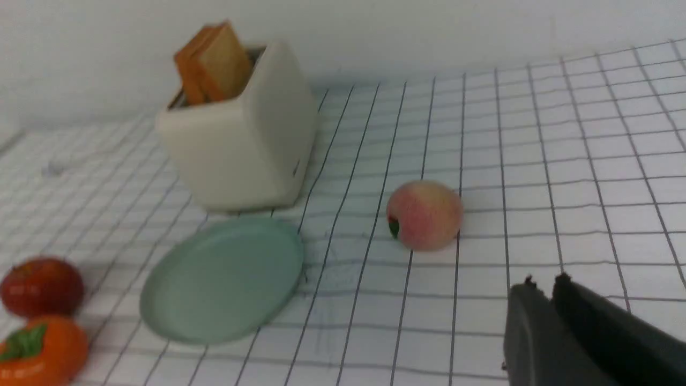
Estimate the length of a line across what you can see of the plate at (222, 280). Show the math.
Real size ≈ 18.4 cm
Opposite edges: (142, 319), (303, 247)
Apparent size = √((303 − 142)² + (319 − 247)²) = 176 px
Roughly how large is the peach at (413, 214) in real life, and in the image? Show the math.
Real size ≈ 7.5 cm
Opposite edges: (386, 212), (462, 219)
Apparent size = √((462 − 386)² + (219 − 212)²) = 76 px
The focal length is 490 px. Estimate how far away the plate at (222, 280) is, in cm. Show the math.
Depth = focal length × real size ÷ apparent size = 490 × 18.4 ÷ 176 = 51.2 cm
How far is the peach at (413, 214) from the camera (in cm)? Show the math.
Depth = focal length × real size ÷ apparent size = 490 × 7.5 ÷ 76 = 48.4 cm
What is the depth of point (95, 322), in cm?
55.5
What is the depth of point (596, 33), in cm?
71.1
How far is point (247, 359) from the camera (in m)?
0.466
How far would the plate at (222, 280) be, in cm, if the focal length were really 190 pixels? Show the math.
Depth = focal length × real size ÷ apparent size = 190 × 18.4 ÷ 176 = 19.9 cm
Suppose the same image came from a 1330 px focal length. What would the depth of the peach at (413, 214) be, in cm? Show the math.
Depth = focal length × real size ÷ apparent size = 1330 × 7.5 ÷ 76 = 131.2 cm
